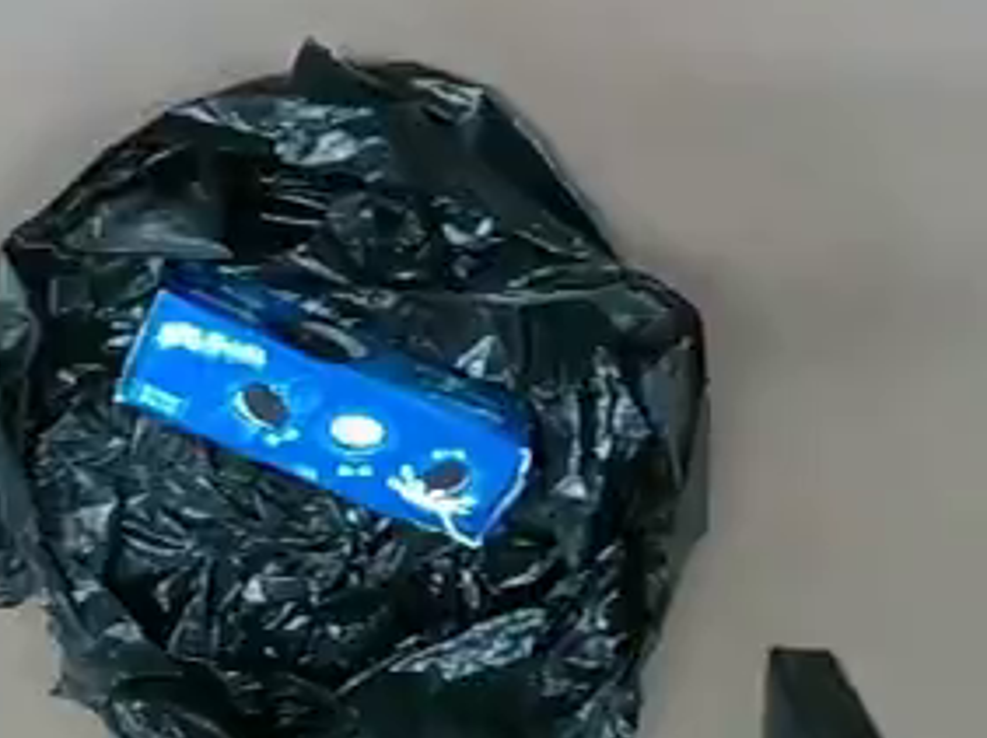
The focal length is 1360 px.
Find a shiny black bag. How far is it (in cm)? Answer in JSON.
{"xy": [323, 673], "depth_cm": 66.7}
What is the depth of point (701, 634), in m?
0.679
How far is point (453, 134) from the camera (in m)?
0.590
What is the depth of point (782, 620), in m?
0.678
